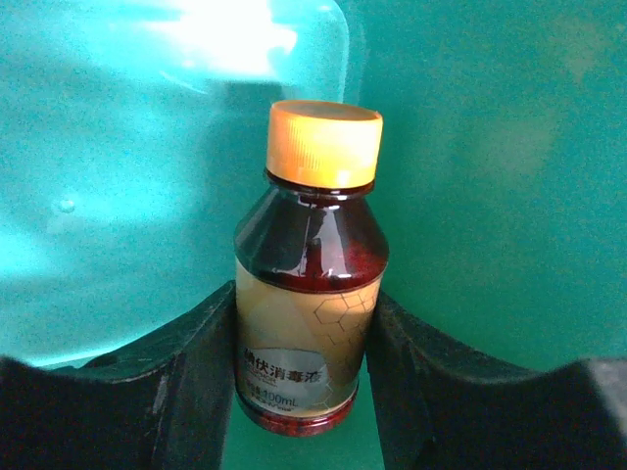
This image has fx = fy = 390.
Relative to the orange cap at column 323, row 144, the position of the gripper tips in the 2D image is lower.
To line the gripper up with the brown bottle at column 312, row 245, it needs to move 0.3 cm right.
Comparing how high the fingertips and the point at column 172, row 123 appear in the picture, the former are lower.
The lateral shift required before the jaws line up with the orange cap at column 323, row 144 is 0.6 cm right.
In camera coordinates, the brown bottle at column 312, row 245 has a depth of 9.8 cm.
